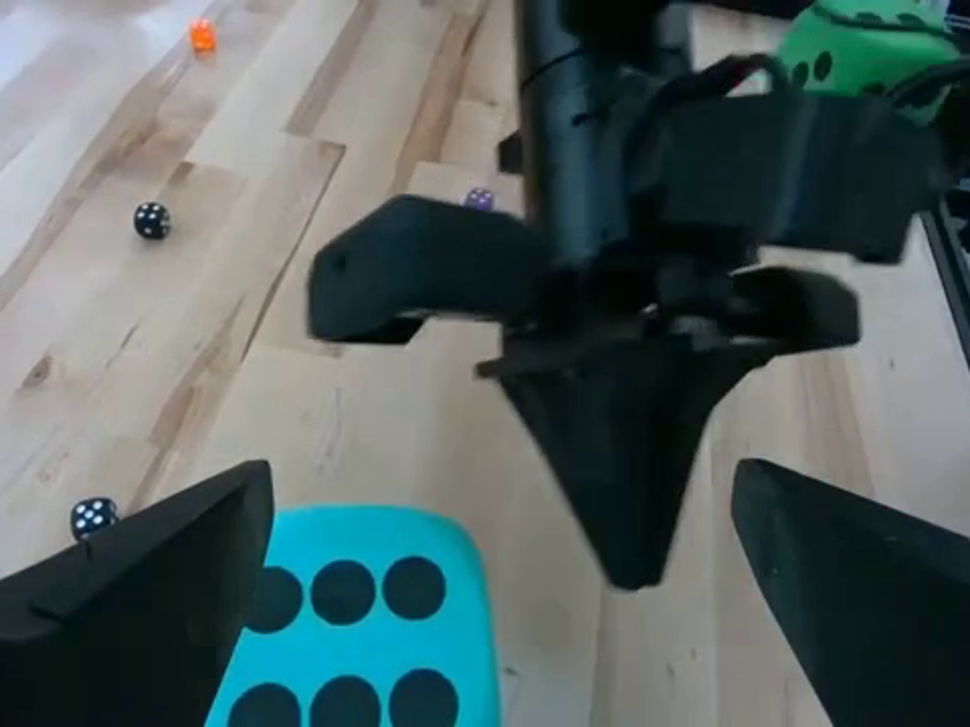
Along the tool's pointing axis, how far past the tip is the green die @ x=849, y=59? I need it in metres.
It's 0.335 metres.
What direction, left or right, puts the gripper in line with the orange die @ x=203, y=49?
For the orange die @ x=203, y=49, it's left.
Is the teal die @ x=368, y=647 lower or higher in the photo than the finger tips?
The teal die @ x=368, y=647 is lower in the photo.
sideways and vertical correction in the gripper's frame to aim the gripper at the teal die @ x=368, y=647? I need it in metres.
It's 0.039 metres left and 0.120 metres down in the gripper's frame.
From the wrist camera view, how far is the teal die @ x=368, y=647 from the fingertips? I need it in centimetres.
That's about 15.6 centimetres.
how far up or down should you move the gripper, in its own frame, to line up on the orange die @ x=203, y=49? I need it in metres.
You'd move 0.110 metres up.
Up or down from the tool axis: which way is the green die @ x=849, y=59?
Go up.
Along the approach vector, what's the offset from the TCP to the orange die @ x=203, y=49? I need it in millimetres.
Approx. 396 millimetres.
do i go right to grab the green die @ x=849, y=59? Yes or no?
Yes
